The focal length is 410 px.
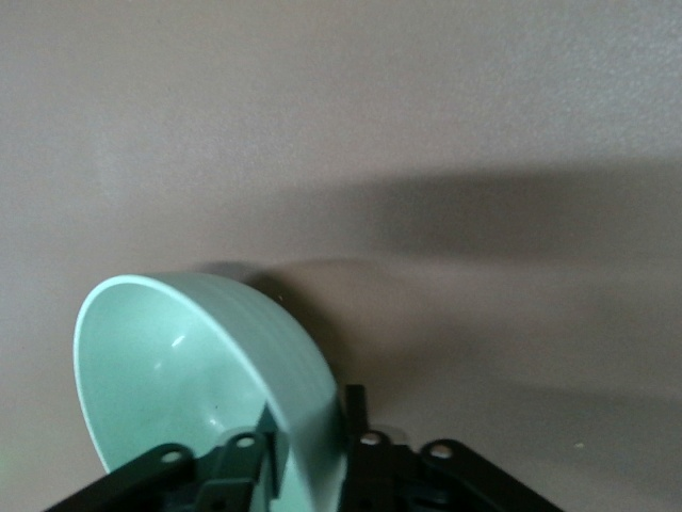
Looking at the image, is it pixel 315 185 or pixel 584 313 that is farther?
pixel 315 185

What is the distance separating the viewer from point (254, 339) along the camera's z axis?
0.401 feet

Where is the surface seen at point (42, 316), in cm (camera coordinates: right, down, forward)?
(-22.1, 4.3, 30.0)

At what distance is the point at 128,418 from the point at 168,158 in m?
0.121

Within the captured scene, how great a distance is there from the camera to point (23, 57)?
23.8 centimetres

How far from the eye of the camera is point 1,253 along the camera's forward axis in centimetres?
30.8

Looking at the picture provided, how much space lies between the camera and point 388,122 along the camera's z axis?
14.5 cm

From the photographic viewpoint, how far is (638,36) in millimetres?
108

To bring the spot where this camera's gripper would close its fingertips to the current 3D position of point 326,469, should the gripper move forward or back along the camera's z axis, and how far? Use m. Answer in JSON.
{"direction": "back", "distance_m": 0.041}

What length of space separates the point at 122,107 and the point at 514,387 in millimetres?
221

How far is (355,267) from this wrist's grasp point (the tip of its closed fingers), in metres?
0.058

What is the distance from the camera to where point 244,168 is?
18.0cm

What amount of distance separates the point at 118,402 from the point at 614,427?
0.192 metres

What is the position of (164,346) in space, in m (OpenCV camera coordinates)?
(-0.081, 0.040, 0.186)

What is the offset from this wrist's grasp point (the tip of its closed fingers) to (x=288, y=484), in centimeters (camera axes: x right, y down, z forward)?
(-1.2, 3.2, 0.3)

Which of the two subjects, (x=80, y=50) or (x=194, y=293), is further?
(x=80, y=50)

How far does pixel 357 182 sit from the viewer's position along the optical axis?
0.156 m

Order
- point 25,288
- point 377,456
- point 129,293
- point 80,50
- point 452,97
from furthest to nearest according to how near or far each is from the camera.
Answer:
point 25,288 > point 80,50 > point 129,293 > point 452,97 > point 377,456

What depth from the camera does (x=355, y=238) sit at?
6.36 inches

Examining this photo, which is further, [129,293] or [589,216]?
[129,293]

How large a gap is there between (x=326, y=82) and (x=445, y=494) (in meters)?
0.137

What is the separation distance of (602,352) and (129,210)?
0.227 m

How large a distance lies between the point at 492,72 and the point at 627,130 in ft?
0.136

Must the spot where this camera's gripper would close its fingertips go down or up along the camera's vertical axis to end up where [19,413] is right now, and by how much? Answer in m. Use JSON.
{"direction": "down", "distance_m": 0.077}

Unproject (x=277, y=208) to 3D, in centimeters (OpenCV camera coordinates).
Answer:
(-2.8, -2.1, 17.6)

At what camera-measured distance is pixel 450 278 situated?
14.7cm

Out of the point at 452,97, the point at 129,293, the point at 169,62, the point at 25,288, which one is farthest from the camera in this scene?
the point at 25,288
